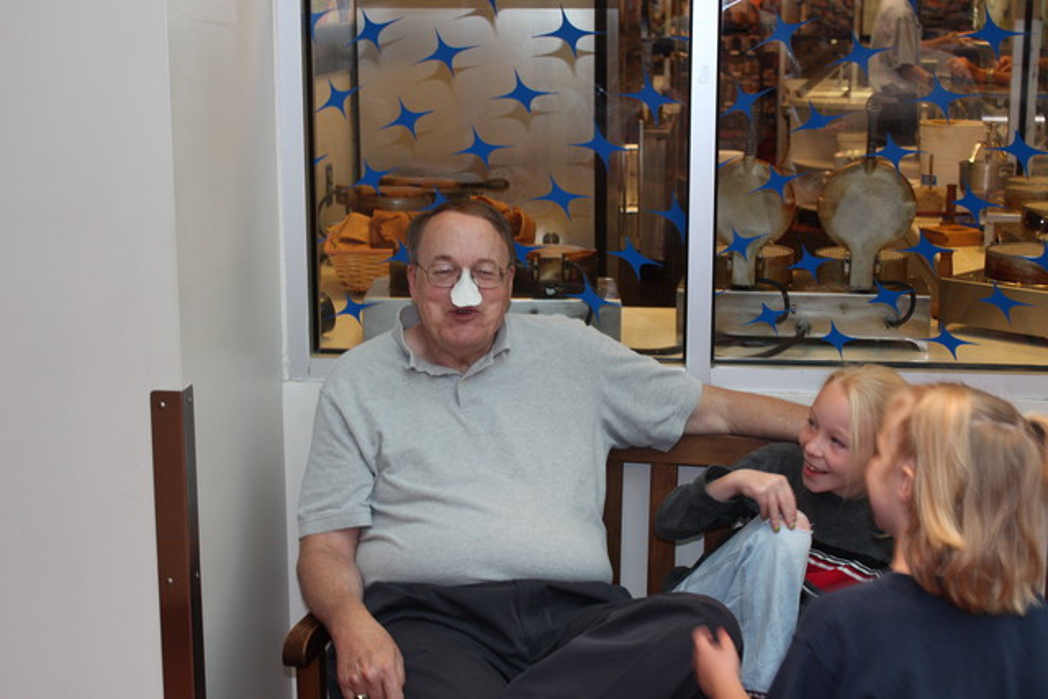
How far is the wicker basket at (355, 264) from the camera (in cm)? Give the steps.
Edge pixels: (325, 251), (393, 251)
Real size ≈ 14.0 cm
Apparent size = 393 − 325 = 68 px
Focal length ≈ 1320 px
Depth = focal length × real size / apparent size = 1320 × 14.0 / 68 = 271.8 cm
